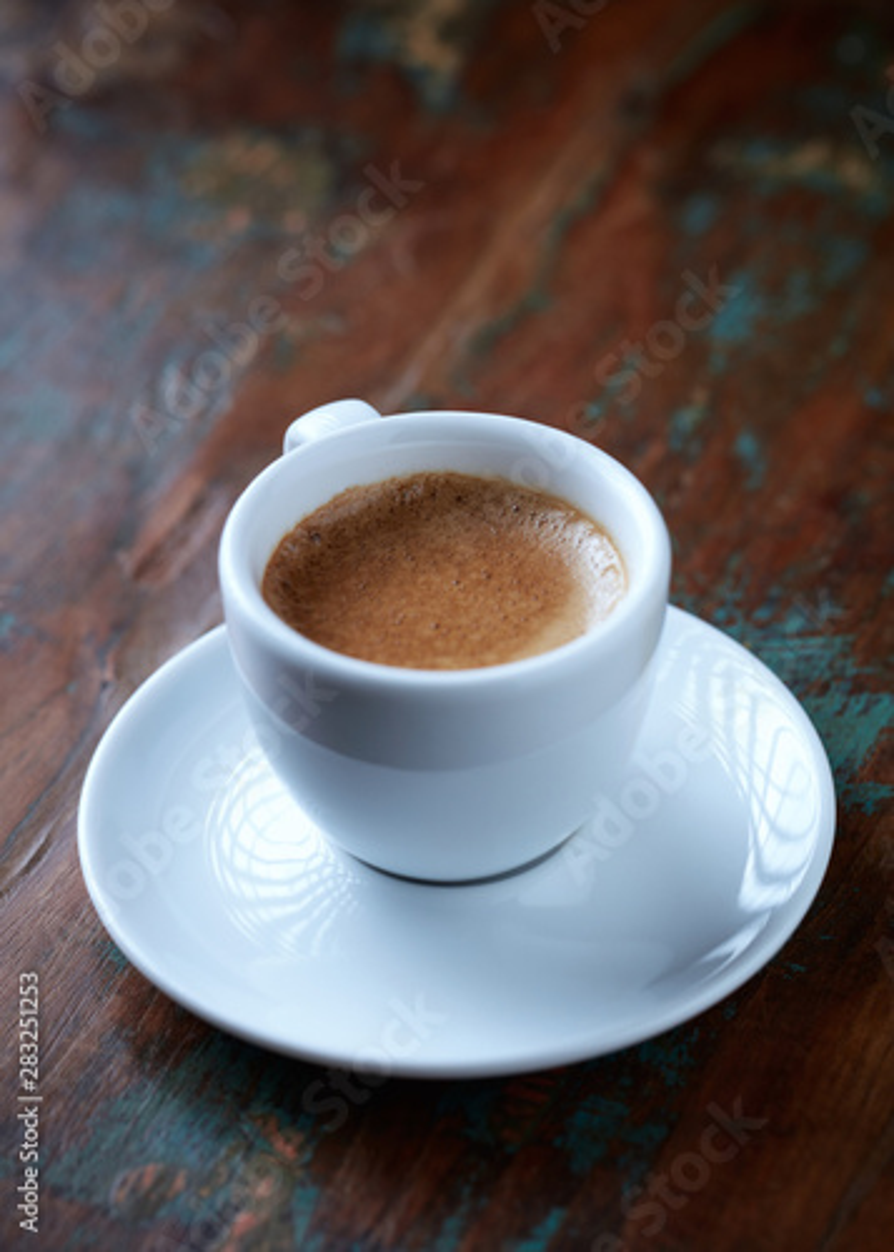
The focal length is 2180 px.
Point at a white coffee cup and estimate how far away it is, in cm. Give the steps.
Pixel: (467, 722)
Edge pixels: (391, 421), (492, 872)
Apparent size = √((492 - 391)² + (872 - 421)²) = 462 px
Real size ≈ 6.8 cm
Distance from the camera = focal length × real size / apparent size = 2180 × 6.8 / 462 = 32.1 cm
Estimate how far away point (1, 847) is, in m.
0.36
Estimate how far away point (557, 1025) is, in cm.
31.0
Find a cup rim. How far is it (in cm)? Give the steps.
Pixel: (474, 674)
Edge pixels: (224, 584), (669, 559)
Apparent size = √((669 - 224)² + (584 - 559)²) = 446 px
Real size ≈ 6.5 cm
Distance from the camera = focal length × real size / apparent size = 2180 × 6.5 / 446 = 31.8 cm
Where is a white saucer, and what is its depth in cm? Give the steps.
Pixel: (462, 947)
Edge pixels: (93, 895), (822, 865)
Apparent size = √((822 - 93)² + (895 - 865)²) = 730 px
Real size ≈ 11.1 cm
Distance from the camera = focal length × real size / apparent size = 2180 × 11.1 / 730 = 33.1 cm
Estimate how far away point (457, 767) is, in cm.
31.3
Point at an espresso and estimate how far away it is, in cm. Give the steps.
Pixel: (444, 572)
Edge pixels: (264, 577), (624, 572)
Apparent size = √((624 - 264)² + (577 - 572)²) = 360 px
Real size ≈ 5.8 cm
Distance from the camera = focal length × real size / apparent size = 2180 × 5.8 / 360 = 35.1 cm
